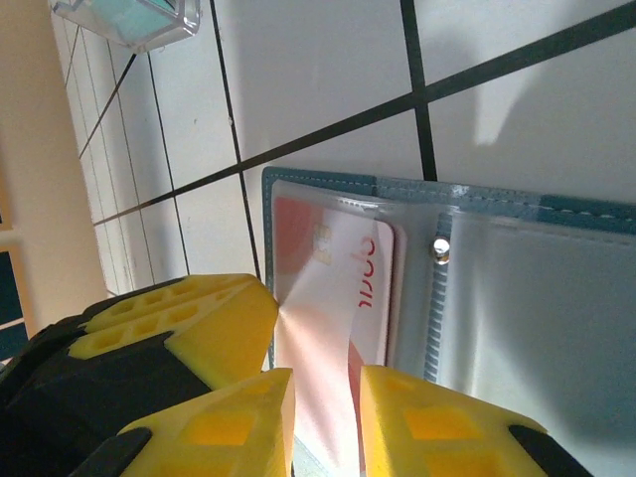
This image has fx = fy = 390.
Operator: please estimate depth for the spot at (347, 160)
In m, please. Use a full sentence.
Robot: From the lens, the spot at (347, 160) is about 0.118 metres away.
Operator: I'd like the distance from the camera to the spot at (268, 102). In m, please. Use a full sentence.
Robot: In camera coordinates, the spot at (268, 102) has a depth of 0.146 metres.
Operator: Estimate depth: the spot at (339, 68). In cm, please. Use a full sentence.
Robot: The depth of the spot at (339, 68) is 11.4 centimetres.
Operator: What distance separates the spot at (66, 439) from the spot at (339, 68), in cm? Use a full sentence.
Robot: The straight-line distance between the spot at (66, 439) and the spot at (339, 68) is 13.1 centimetres.
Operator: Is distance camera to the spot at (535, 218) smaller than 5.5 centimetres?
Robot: Nope.
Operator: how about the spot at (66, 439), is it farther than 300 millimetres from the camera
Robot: Nope.
